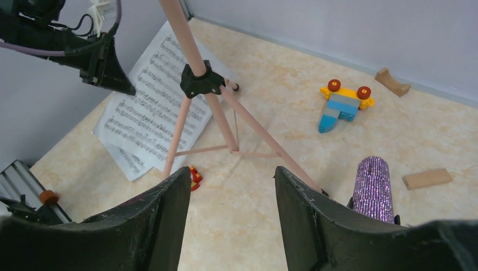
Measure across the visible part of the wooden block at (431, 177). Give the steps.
True size ≈ 8.3 cm
Opposite edges: (404, 183), (450, 174)
Apparent size = √((450 − 404)² + (183 − 174)²) = 47 px
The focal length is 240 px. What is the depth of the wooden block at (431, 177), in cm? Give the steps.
Distance = focal length × true size / apparent size = 240 × 8.3 / 47 = 42.4 cm
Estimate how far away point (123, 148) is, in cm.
56.1
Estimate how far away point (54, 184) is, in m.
0.621
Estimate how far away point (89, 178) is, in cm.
61.1
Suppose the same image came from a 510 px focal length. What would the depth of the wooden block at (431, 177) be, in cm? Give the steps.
Distance = focal length × true size / apparent size = 510 × 8.3 / 47 = 90.1 cm
